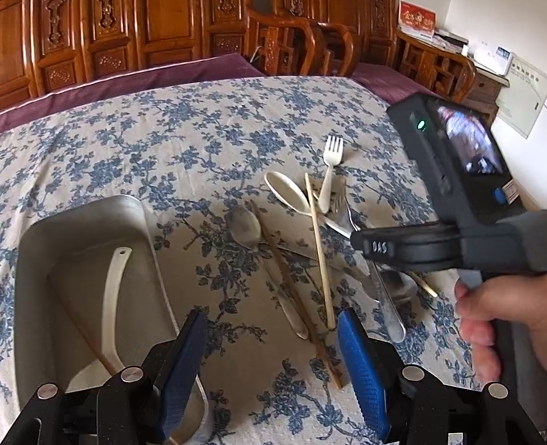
**Question:** the depth at pixel x=239, y=150?
**Answer:** 41.0 cm.

**Question:** Is pixel x=415, y=78 or is pixel x=359, y=225 the farther one from the camera?
**Answer:** Pixel x=415, y=78.

**Question:** Say how much deeper pixel x=80, y=146 sits than pixel x=223, y=405.
**Answer:** 21.4 cm.

